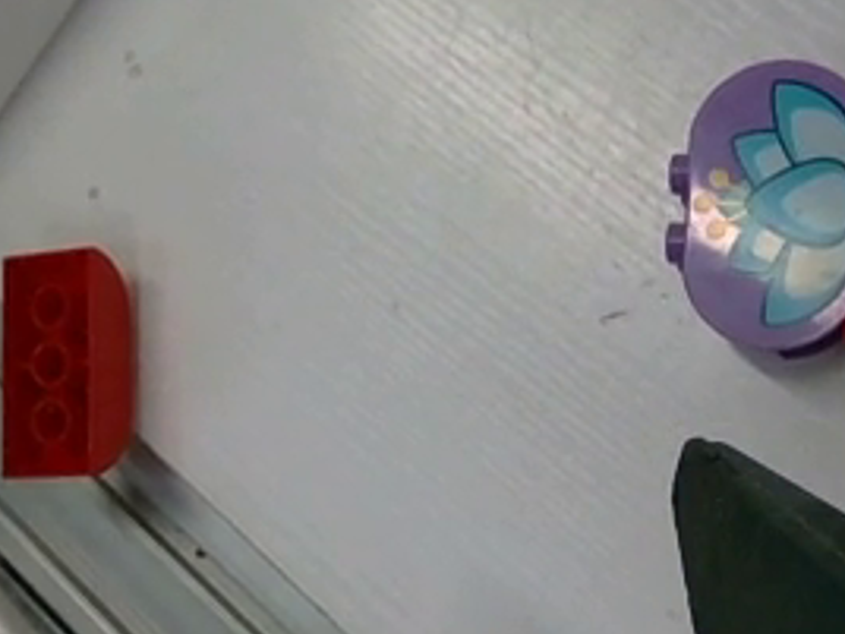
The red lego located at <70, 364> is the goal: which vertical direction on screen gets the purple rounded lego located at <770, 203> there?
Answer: down
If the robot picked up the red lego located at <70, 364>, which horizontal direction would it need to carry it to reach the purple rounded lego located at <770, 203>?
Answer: right
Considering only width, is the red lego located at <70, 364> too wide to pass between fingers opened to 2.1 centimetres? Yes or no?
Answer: yes
